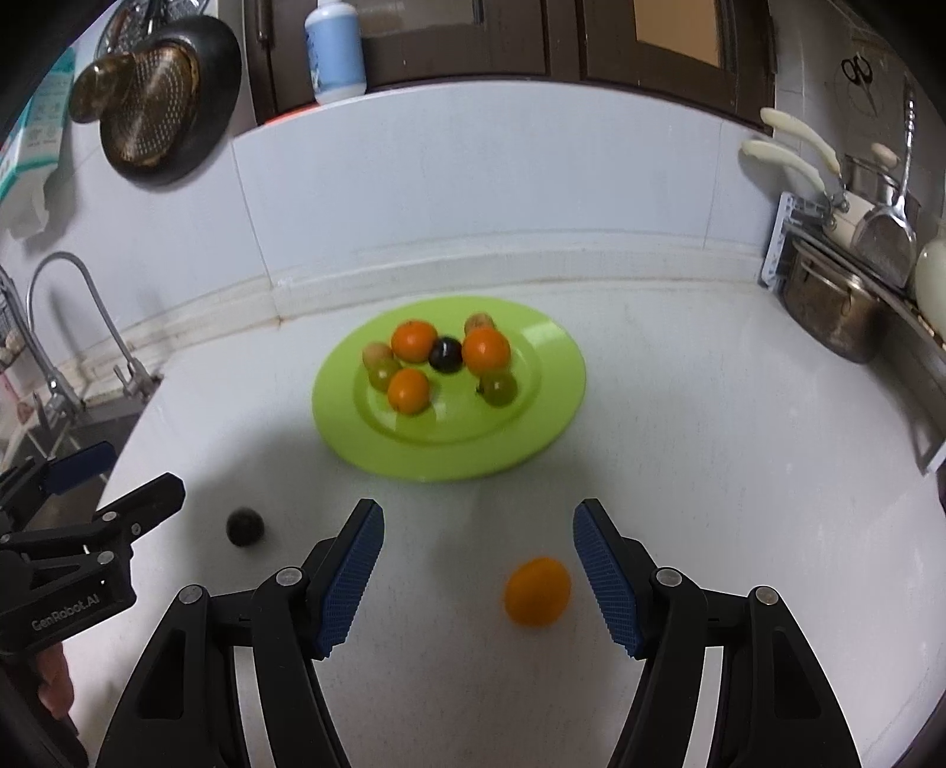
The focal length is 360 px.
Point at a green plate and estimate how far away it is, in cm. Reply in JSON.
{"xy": [461, 438], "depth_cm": 25.0}
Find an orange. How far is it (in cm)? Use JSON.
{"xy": [537, 595], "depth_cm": 15.1}
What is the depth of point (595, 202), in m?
0.365
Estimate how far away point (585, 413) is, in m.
0.267
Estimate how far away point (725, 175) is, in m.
0.328
